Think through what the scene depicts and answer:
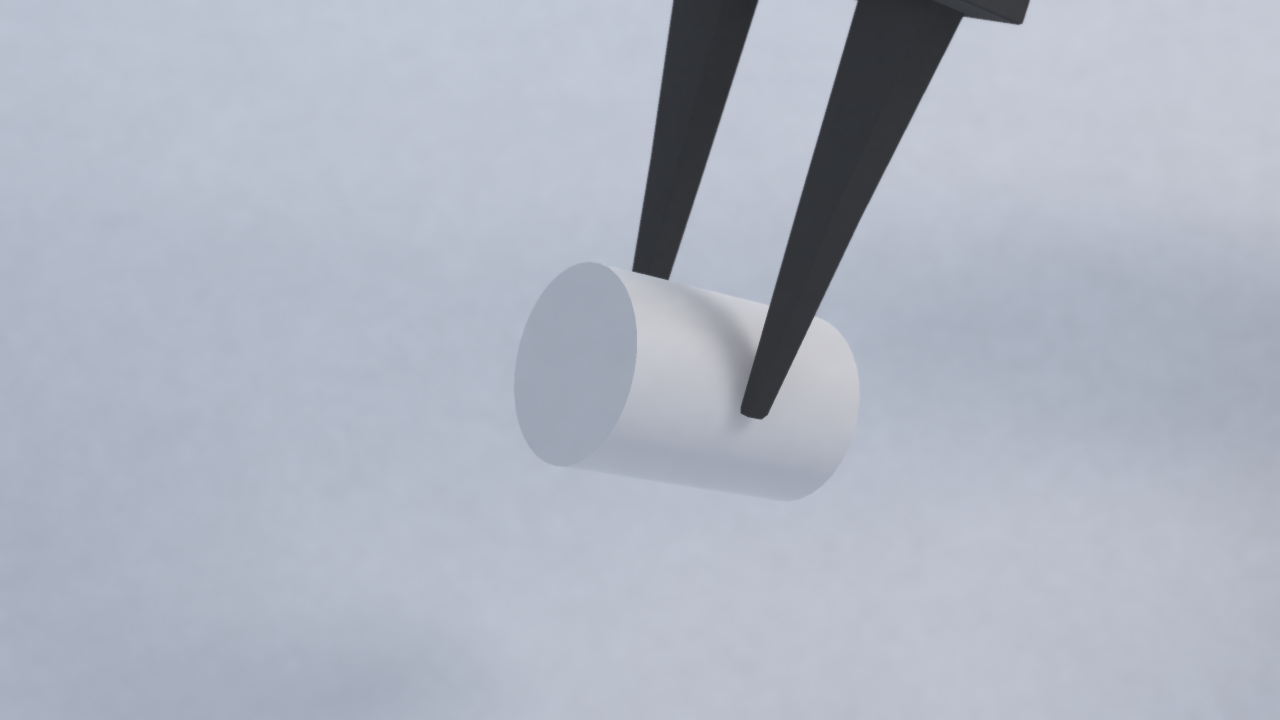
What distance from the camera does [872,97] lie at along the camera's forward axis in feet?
1.250

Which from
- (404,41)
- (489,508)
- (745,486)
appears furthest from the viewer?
(404,41)

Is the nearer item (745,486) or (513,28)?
(745,486)

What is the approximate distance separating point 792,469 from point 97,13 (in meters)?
0.554

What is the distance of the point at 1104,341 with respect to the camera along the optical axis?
61.8 centimetres

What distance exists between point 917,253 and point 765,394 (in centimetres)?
28.2

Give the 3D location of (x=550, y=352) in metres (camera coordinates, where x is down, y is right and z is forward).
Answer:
(-0.002, -0.021, 0.410)

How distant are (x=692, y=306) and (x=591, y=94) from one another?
0.388 m

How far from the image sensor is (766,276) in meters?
0.654

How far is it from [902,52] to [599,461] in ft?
0.367

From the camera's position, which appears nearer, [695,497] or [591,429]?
[591,429]

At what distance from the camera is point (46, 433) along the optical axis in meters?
0.580

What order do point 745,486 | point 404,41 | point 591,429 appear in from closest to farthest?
point 591,429 → point 745,486 → point 404,41

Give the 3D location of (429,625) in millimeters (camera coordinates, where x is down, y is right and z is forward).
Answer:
(77, -61, 506)

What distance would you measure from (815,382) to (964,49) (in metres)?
0.432

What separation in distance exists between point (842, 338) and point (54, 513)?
0.265 m

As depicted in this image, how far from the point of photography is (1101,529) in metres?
0.537

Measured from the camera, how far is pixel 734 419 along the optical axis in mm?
402

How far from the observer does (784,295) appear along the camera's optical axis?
39.5 centimetres

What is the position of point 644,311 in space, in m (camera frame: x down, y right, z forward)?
(-0.011, 0.001, 0.389)

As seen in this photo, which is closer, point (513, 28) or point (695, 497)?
point (695, 497)

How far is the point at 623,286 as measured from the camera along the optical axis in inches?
15.42

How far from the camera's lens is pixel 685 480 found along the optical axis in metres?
0.413
